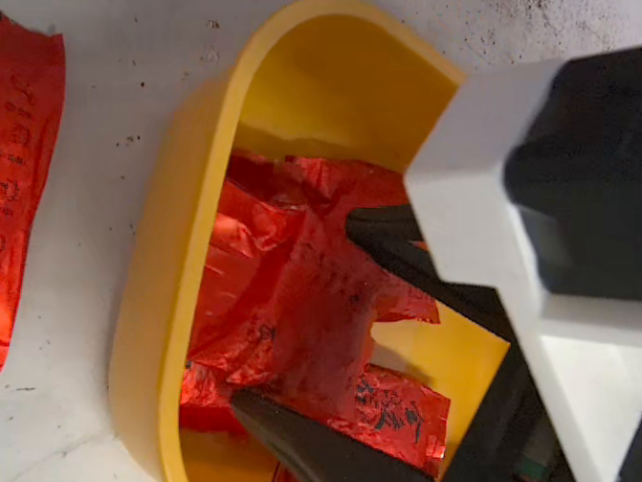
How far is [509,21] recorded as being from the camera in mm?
386

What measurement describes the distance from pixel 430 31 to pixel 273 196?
0.151m

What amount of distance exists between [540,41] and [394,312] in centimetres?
21.0

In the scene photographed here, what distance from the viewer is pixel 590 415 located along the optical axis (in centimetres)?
14.2

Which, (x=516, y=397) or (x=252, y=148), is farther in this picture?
(x=252, y=148)

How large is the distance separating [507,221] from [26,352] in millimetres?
155

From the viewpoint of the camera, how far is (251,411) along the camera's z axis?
19.7 centimetres

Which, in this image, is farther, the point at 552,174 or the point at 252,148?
the point at 252,148

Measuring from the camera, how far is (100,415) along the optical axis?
0.213 m

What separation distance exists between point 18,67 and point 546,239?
0.511ft

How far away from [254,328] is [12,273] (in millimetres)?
77

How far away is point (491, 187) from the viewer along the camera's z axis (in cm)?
11.3

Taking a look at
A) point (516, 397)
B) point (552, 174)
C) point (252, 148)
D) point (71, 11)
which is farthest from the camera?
point (252, 148)

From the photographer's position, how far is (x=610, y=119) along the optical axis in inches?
4.28

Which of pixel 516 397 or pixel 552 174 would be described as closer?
pixel 552 174

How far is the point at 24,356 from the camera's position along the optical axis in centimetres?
19.7

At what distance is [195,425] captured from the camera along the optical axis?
217 mm

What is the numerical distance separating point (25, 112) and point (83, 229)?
4.0cm

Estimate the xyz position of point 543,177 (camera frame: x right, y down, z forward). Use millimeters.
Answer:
(34, -8, 108)

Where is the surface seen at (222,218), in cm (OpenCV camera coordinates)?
(-3.4, -0.6, 21.8)

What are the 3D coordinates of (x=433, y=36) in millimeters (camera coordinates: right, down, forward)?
(52, -90, 341)

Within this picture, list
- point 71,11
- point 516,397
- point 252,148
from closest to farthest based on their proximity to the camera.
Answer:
point 516,397
point 71,11
point 252,148

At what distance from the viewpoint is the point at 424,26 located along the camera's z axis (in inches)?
13.28
